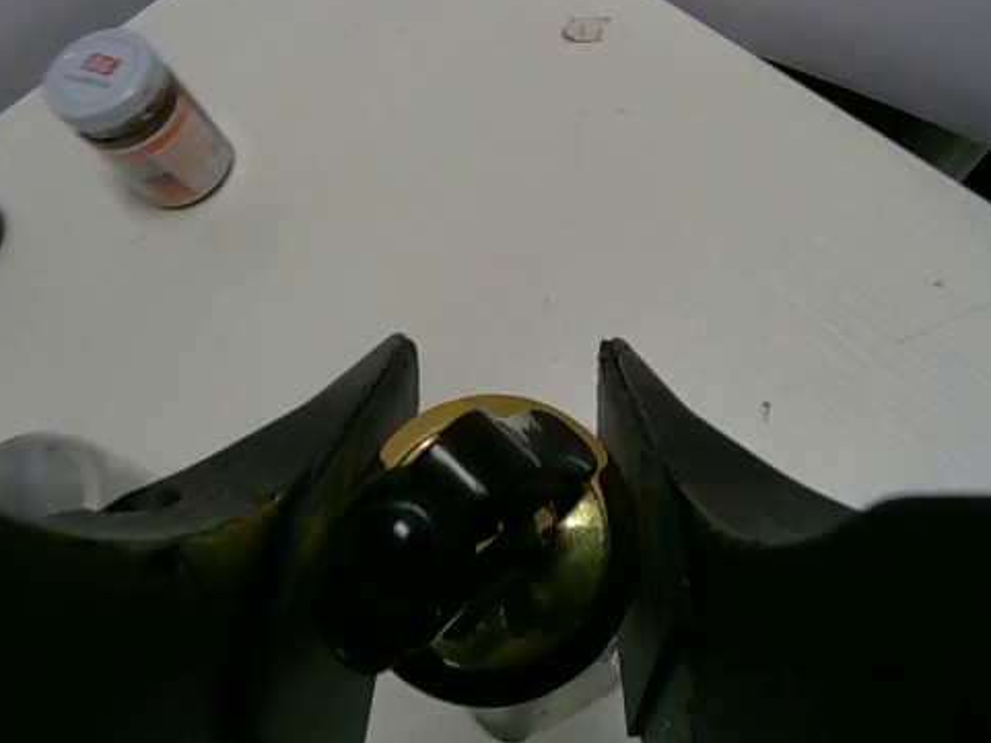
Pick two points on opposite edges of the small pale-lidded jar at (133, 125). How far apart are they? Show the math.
Actual size ~ 5.6 cm
Edges: (104, 155), (179, 81)
Apparent size = sqrt((179 - 104)**2 + (155 - 81)**2) = 105 px
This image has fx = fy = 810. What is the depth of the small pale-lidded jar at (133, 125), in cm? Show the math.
Distance = focal length * actual size / apparent size = 810 * 5.6 / 105 = 43.2 cm
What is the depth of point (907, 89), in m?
0.465
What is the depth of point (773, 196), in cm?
44.4
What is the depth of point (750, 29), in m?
0.512
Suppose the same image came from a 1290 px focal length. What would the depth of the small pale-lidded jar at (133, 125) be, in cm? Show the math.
Distance = focal length * actual size / apparent size = 1290 * 5.6 / 105 = 68.8 cm
